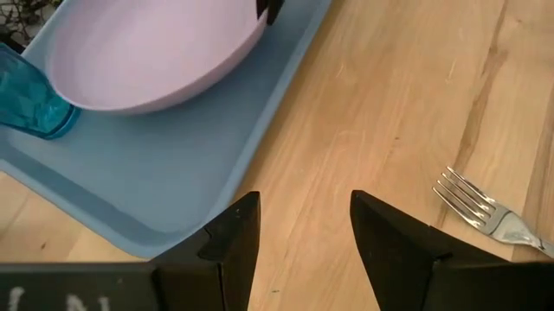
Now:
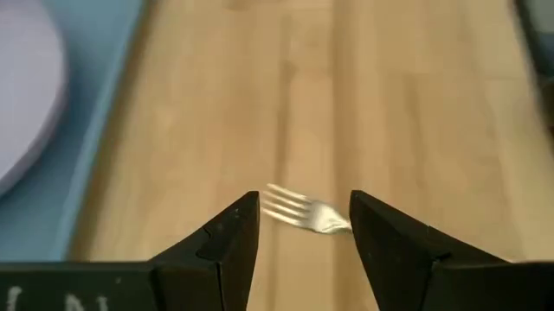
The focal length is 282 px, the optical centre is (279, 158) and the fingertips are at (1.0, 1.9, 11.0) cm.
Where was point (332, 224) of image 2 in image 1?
[517, 237]
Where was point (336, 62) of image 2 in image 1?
out of view
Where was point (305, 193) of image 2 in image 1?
[490, 193]
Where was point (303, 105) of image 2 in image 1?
[507, 96]
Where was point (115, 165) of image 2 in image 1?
[293, 110]
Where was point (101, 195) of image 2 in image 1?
[275, 133]
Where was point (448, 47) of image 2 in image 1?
out of view
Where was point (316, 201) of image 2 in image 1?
[501, 206]
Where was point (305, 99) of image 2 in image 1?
[512, 90]
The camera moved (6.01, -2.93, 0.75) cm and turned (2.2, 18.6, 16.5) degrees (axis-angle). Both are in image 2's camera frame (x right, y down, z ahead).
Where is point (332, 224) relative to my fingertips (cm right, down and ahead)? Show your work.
In image 1: (517, 237)
Lens distortion: small
Corrected for the turn = (517, 237) rotated by (-2.2, -18.6, -16.5) degrees = (403, 186)
Parallax in x = 403 - 332 = 71 px
Pixels from centre = 403 - 279 = 124 px
Depth = (focal length * move right - pixels from centre * move ahead) / parallax = (282 * 6.01 - 124 * 0.75) / 71 = (1694.82 - 93) / 71 = 1601.82 / 71 = 22.6 cm
Right of the camera = (x - centre x) * depth / focal length = (332 - 279) * 22.6 / 282 = 4.2 cm
Down from the camera = (y - centre y) * depth / focal length = (224 - 158) * 22.6 / 282 = 5.3 cm
Offset = (right, down, depth) - fingertips = (4.2, 5.3, 22.6) - (1.0, 1.9, 11.0) = (3.2, 3.4, 11.6) cm
Would the fingertips close on that exact spot? no
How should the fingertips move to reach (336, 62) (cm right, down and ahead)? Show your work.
In image 1: out of view, so can't triangulate
Estimated depth ~ 27.5 cm
Right of the camera = (x - centre x) * depth / focal length = (336 - 279) * 27.5 / 282 = 5.6 cm
Down from the camera = (y - centre y) * depth / focal length = (62 - 158) * 27.5 / 282 = -9.4 cm
Offset = (right, down, depth) - fingertips = (5.6, -9.4, 27.5) - (1.0, 1.9, 11.0) = (4.6, -11.3, 16.5) cm
Would the fingertips close on that exact spot? no
